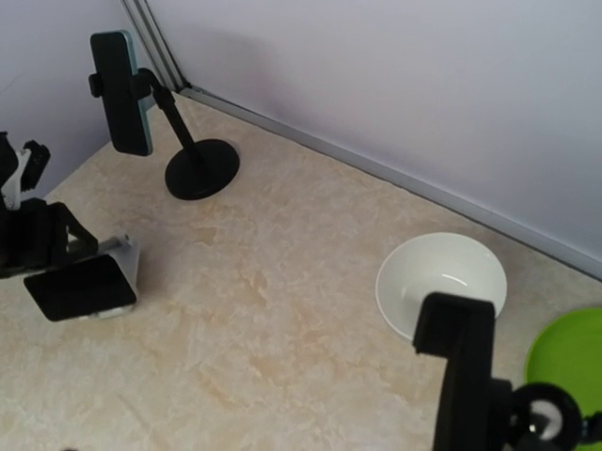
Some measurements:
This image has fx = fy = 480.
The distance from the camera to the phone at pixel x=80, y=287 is fifty-one centimetres.
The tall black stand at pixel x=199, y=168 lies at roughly sixty-eight centimetres from the camera.
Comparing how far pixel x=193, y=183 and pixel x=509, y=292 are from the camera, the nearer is pixel x=509, y=292.
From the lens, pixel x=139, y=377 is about fifty-one centimetres away.
